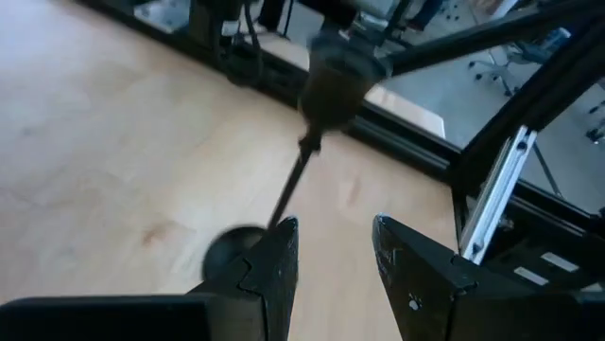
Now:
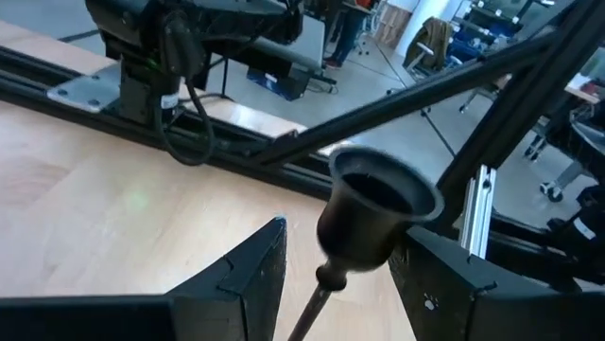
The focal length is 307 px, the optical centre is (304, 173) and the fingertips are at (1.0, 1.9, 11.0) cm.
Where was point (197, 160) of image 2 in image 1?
[246, 81]
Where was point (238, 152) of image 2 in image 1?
[284, 83]
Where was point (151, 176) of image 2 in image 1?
[207, 94]
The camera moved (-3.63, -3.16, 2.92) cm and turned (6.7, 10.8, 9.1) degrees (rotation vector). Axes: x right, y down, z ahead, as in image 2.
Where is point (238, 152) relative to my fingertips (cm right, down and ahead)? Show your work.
In image 1: (284, 83)
Lens distortion: small
With the camera's turn undone = (284, 83) rotated by (-6.7, -10.8, -9.1) degrees = (214, 127)
Shift in y = 127 - 152 = -25 px
Pixels from centre = 127 - 173 = -46 px
Depth = (focal length * move down - pixels from centre * move ahead) / shift = (307 * (-3.16) - (-46) * 2.92) / (-25) = (-970.12 - (-134.32)) / (-25) = -835.8 / (-25) = 33.4 cm
Right of the camera = (x - centre x) * depth / focal length = (238 - 304) * 33.4 / 307 = -7.2 cm
Down from the camera = (y - centre y) * depth / focal length = (152 - 173) * 33.4 / 307 = -2.3 cm
Offset = (right, down, depth) - fingertips = (-7.2, -2.3, 33.4) - (1.0, 1.9, 11.0) = (-8.2, -4.2, 22.4) cm
Between the fingers? no
